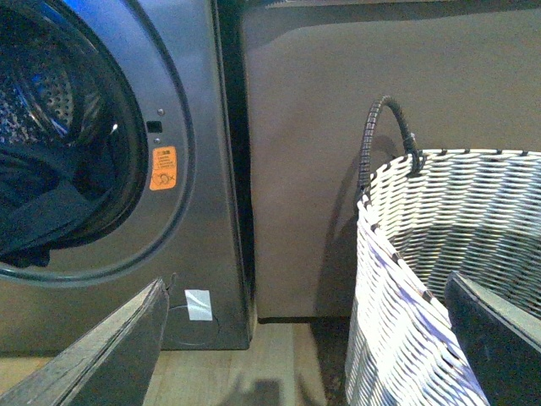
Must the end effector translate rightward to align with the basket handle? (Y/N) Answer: Y.
